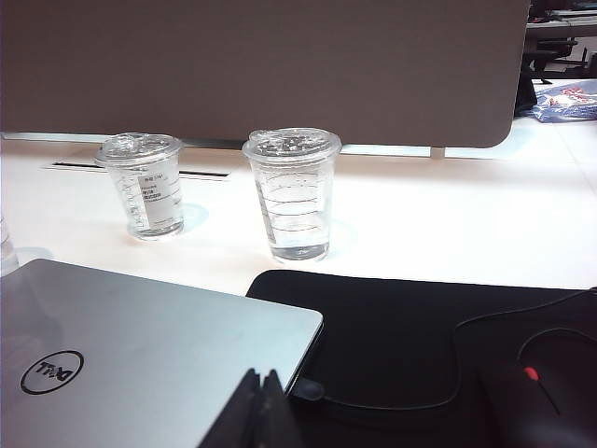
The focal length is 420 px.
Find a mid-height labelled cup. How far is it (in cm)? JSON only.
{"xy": [291, 159], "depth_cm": 37.0}
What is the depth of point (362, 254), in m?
0.448
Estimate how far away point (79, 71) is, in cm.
79.9
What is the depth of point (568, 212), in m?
0.504
